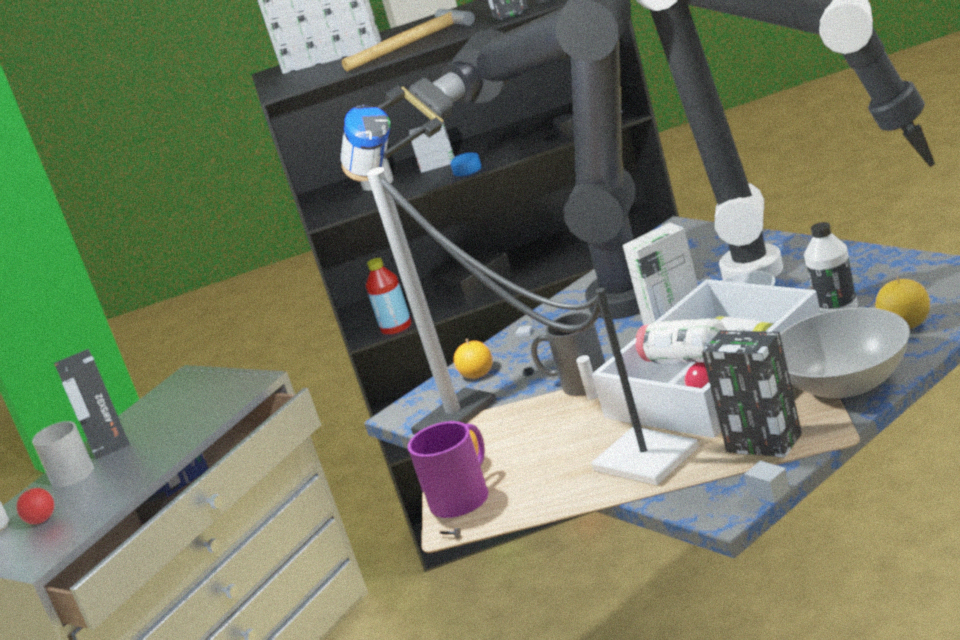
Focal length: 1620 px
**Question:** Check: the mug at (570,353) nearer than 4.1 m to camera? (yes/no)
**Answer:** yes

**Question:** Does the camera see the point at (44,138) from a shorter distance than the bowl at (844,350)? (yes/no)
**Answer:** no

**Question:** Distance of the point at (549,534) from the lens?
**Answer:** 3.59 m

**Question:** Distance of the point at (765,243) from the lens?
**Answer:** 2.72 m

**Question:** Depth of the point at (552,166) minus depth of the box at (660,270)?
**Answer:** 1.04 m

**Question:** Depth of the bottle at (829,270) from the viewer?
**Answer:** 2.46 m

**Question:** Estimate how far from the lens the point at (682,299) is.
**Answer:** 2.56 m

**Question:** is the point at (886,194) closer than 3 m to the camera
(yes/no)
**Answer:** no

